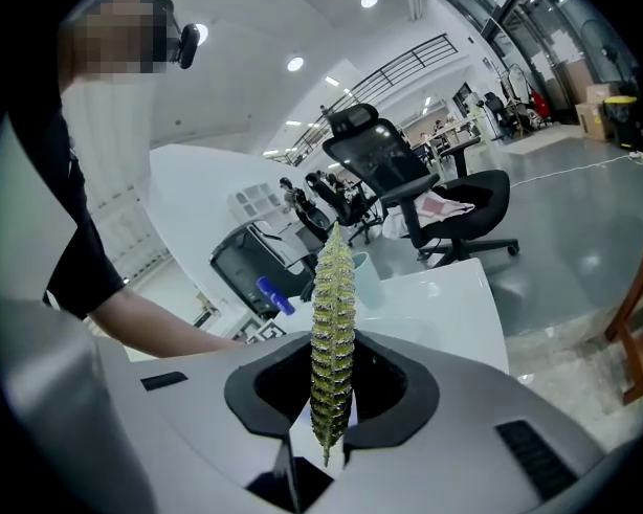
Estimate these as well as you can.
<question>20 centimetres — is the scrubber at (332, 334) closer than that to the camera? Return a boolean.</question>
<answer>true</answer>
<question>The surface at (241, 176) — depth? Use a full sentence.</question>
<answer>From the lens, the surface at (241, 176) is about 300 centimetres away.</answer>
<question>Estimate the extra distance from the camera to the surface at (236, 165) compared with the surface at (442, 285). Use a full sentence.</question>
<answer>Along the optical axis, the surface at (236, 165) is offset behind the surface at (442, 285) by 273 centimetres.</answer>
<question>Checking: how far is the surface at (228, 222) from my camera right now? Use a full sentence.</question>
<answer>From where the picture was taken, the surface at (228, 222) is about 251 centimetres away.</answer>
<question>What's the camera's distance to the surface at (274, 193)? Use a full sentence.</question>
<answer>The distance from the camera to the surface at (274, 193) is 340 centimetres.</answer>
